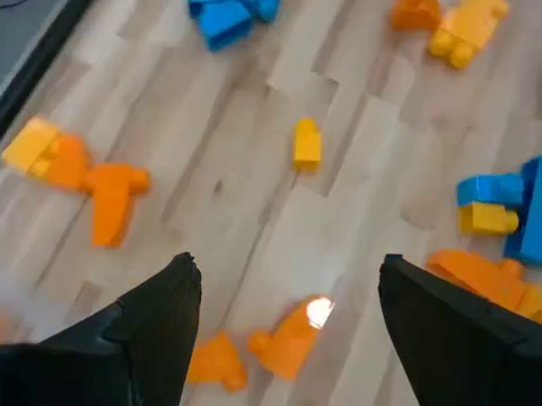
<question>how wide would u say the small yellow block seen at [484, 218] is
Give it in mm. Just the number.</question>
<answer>35</answer>
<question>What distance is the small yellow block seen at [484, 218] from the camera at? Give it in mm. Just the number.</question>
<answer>414</answer>
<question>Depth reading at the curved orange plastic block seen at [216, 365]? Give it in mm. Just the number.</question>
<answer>373</answer>
